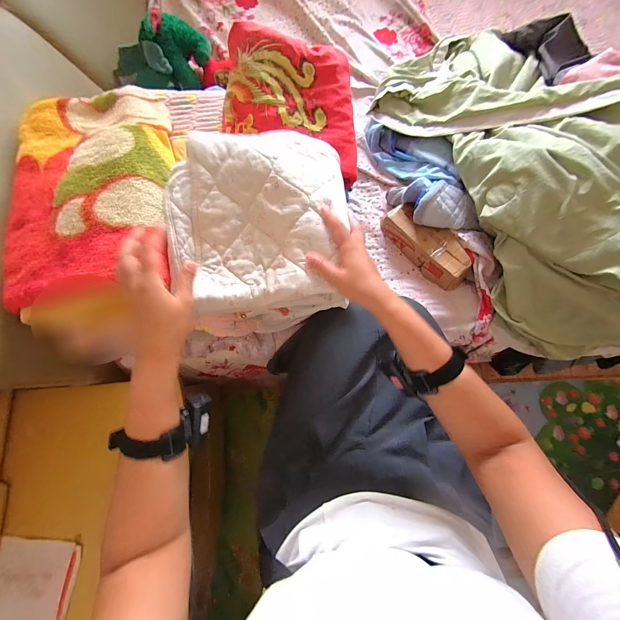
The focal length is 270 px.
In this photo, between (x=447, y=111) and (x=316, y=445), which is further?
(x=447, y=111)

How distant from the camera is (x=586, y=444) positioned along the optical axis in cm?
109.9

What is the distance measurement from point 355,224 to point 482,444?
1.118ft

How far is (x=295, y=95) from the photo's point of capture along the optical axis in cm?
56.3

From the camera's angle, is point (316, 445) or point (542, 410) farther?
point (542, 410)

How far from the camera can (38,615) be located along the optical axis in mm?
522

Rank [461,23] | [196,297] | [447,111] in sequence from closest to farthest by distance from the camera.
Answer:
1. [196,297]
2. [447,111]
3. [461,23]

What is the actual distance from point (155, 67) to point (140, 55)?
0.055 m

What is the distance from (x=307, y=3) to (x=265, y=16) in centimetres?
16.5

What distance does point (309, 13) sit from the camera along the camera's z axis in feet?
3.185

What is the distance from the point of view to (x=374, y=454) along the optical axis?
1.540 feet

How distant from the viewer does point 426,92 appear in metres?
0.759

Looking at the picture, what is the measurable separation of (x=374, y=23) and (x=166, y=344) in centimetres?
137.6

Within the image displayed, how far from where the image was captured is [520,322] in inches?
24.62

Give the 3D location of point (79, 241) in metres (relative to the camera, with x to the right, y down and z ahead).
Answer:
(-0.351, -0.105, 0.406)

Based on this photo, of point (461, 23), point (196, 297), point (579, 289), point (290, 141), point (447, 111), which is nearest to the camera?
point (196, 297)

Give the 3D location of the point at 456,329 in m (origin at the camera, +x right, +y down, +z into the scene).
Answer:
(0.380, 0.051, 0.692)

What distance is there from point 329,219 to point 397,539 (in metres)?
0.435

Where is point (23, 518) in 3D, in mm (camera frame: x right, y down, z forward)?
(-621, 451, 578)

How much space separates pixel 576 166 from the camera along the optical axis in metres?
0.511

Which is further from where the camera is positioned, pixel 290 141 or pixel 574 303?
pixel 574 303

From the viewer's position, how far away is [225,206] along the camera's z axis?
42.3cm

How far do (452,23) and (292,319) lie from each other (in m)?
1.352
